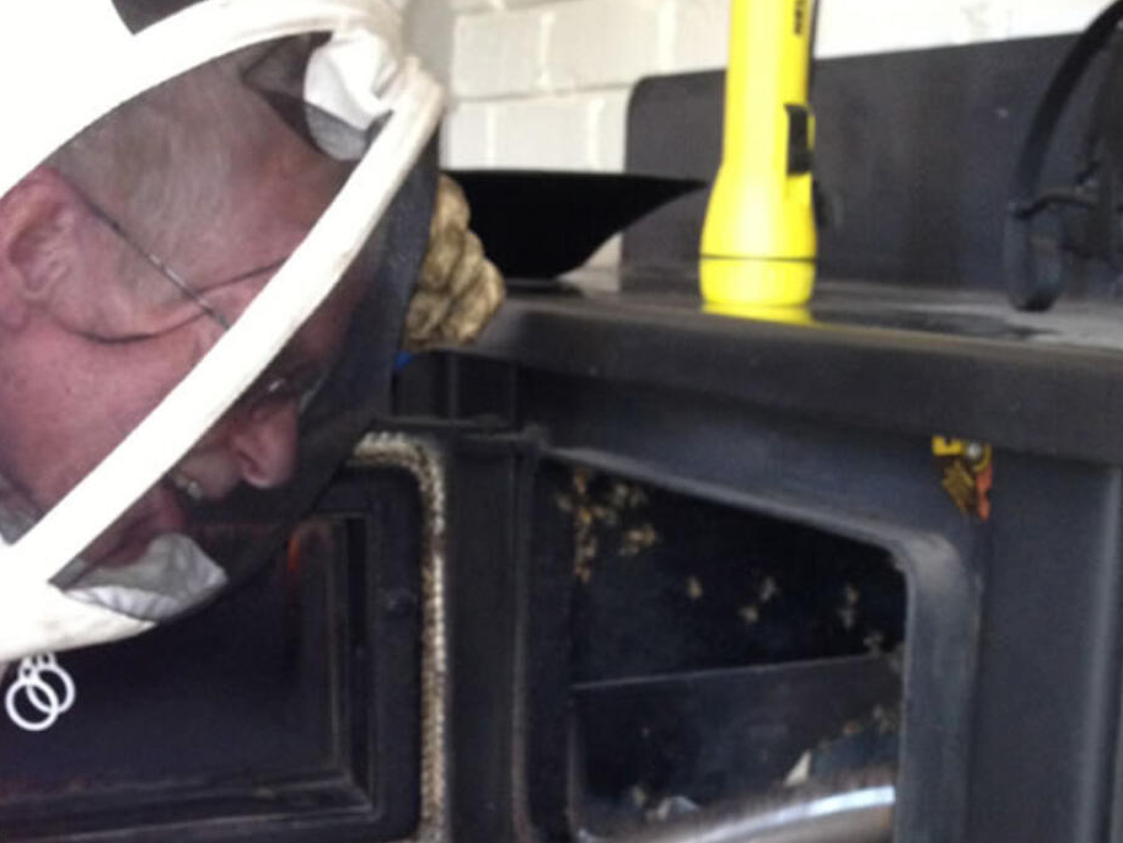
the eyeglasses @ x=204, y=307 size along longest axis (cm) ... 15
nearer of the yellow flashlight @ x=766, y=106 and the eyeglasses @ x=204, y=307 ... eyeglasses
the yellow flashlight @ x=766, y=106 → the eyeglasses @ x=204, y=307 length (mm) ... 466
